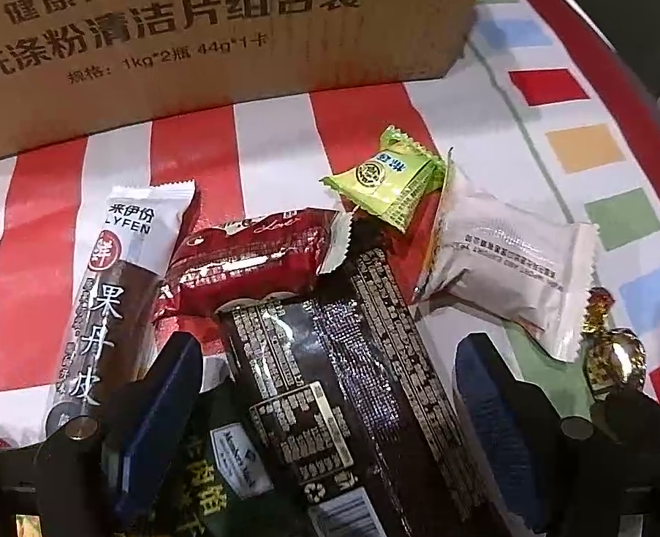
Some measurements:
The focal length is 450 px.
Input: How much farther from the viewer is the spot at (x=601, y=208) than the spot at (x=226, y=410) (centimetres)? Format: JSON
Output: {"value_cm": 5.0}
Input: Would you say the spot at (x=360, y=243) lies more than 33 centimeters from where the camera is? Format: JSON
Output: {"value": false}
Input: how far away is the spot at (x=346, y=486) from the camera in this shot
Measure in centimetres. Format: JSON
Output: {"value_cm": 11.2}
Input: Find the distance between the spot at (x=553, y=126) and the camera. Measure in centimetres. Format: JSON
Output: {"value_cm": 17.5}
